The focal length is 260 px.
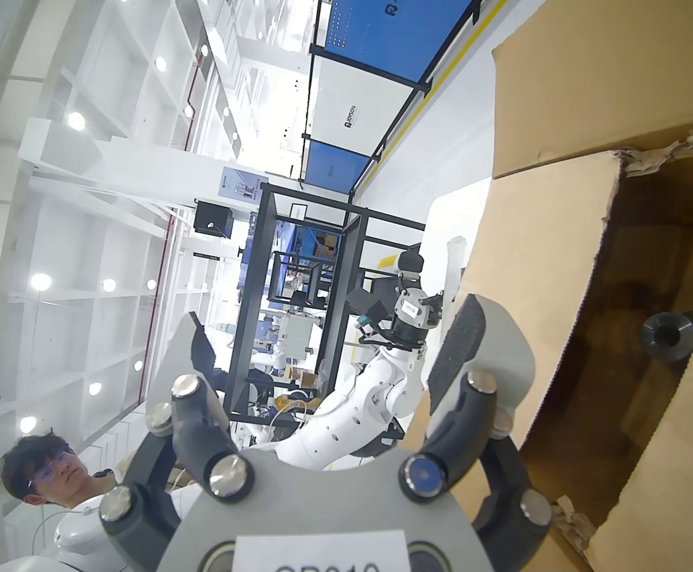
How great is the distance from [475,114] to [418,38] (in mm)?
963

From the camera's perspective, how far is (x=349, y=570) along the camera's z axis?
51 mm

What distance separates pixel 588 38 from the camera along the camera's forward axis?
147 millimetres

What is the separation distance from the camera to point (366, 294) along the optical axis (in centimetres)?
41.4

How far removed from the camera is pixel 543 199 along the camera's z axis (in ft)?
0.633

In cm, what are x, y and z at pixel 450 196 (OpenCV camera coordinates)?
(28.4, -21.1, 65.2)

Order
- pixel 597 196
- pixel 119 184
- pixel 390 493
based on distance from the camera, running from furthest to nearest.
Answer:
pixel 119 184 > pixel 597 196 > pixel 390 493

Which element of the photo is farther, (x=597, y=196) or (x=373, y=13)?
(x=373, y=13)

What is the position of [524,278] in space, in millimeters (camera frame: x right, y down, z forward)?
(145, -1, 198)

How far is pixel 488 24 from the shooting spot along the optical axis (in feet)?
5.213

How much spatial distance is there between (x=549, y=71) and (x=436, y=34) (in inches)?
98.77

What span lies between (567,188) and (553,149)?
3.8cm

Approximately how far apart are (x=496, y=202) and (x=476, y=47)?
229.2cm

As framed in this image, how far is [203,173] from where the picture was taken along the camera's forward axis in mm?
3224

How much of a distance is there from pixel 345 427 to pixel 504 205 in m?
0.434

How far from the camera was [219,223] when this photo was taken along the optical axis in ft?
10.233

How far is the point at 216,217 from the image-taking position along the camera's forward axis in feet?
10.203

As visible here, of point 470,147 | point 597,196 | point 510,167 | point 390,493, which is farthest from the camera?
point 470,147

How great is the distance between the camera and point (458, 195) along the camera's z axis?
0.617m

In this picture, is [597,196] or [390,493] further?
[597,196]

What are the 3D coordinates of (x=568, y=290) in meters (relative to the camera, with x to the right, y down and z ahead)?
(0.151, 0.007, 0.163)

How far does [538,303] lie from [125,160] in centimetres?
428.3

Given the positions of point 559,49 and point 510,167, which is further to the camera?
point 510,167
